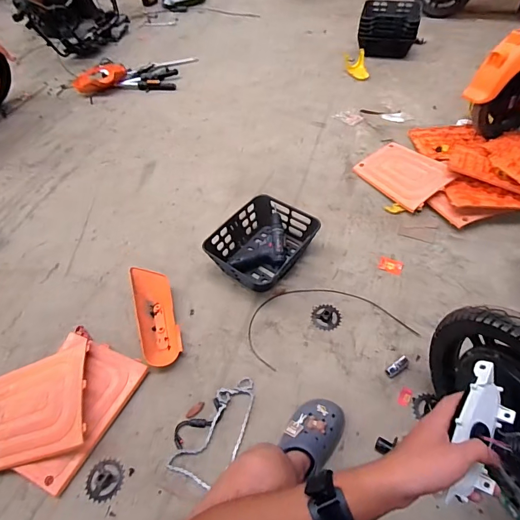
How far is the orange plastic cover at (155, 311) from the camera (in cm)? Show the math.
Opposite edges: (147, 269), (163, 367)
Actual span ≈ 29.4 cm
Span in the image = √((163 - 147)² + (367 - 269)²) = 99 px
Focal length ≈ 360 px
Distance = focal length · actual span / span in the image = 360 · 29.4 / 99 = 106.9 cm
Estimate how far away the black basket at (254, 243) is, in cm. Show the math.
Opposite edges: (228, 275), (296, 207)
Actual span ≈ 31.4 cm
Span in the image = √((296 - 228)² + (275 - 207)²) = 96 px
Distance = focal length · actual span / span in the image = 360 · 31.4 / 96 = 117.8 cm
